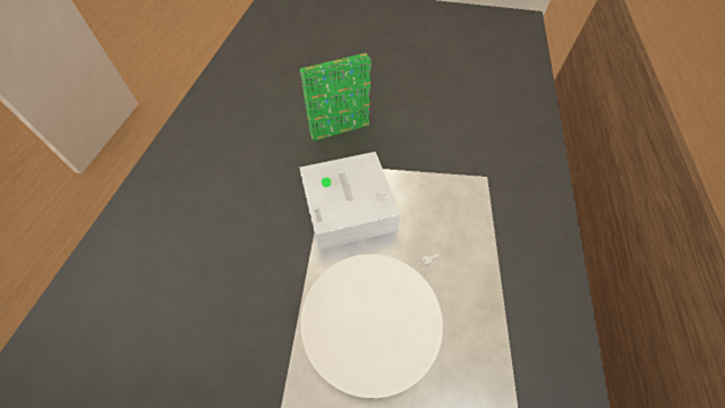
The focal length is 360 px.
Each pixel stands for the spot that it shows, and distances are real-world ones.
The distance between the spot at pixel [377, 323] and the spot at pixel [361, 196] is 268mm.
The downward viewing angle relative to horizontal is 56°.
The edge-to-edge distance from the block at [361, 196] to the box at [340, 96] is 143mm.
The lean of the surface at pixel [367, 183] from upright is 90°.
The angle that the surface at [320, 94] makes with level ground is 90°.
